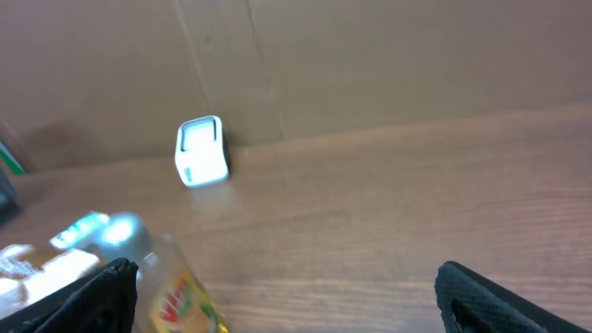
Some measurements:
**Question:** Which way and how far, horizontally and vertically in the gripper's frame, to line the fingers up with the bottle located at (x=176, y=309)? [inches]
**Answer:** 3.6 to the left; 4.9 down

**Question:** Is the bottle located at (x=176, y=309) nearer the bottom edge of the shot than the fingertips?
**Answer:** yes

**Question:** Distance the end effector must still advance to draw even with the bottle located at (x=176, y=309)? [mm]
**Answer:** 90

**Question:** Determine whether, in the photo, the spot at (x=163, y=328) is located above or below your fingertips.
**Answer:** below

